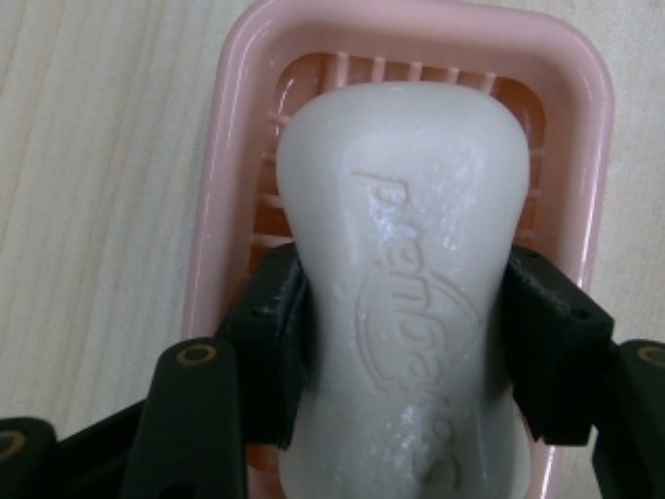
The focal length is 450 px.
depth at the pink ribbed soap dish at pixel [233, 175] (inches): 4
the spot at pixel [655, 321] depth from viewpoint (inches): 5
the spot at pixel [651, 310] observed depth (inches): 5
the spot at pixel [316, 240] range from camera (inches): 3
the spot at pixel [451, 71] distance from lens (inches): 4
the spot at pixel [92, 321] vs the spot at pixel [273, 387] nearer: spot at pixel [273, 387]
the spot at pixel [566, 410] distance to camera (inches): 3
